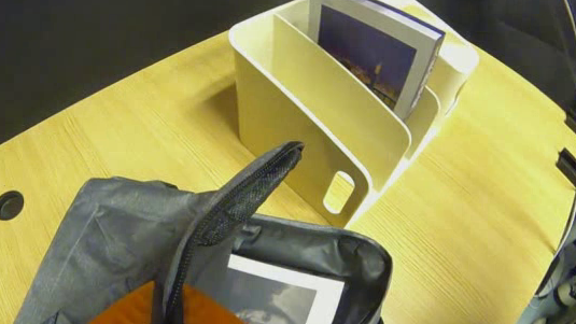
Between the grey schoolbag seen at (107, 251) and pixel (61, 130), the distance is 29.5 cm.
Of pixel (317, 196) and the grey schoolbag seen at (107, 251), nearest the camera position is the grey schoolbag seen at (107, 251).
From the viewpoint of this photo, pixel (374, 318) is 33.0 cm away.
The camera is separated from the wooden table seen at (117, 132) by 50.1 cm.
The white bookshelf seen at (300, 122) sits 36.4 cm from the camera.
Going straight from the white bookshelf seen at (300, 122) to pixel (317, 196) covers 12.0 cm.
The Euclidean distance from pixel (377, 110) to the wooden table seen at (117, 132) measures 39.4 cm.
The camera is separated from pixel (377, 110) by 38.8 cm.
